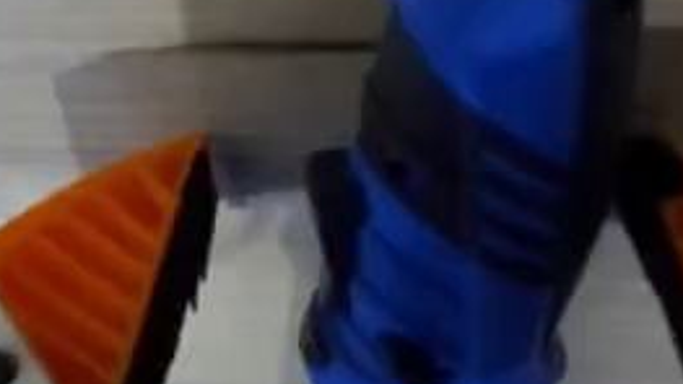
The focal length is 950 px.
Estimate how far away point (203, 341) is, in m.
0.241
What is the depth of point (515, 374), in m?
0.198
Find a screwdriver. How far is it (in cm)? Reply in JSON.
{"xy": [466, 167], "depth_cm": 15.2}
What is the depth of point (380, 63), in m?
0.161
